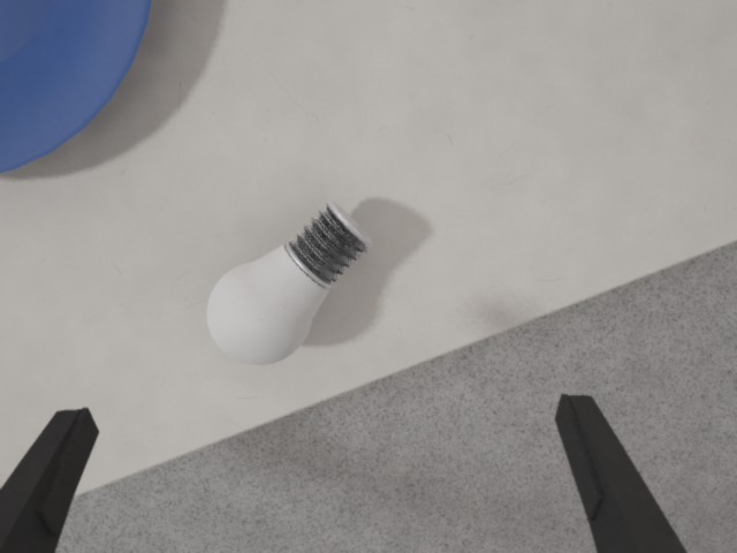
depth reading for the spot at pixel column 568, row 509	122 cm
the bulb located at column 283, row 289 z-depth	23 cm
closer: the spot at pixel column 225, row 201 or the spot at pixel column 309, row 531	the spot at pixel column 225, row 201
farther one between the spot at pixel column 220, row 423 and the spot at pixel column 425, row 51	the spot at pixel column 220, row 423
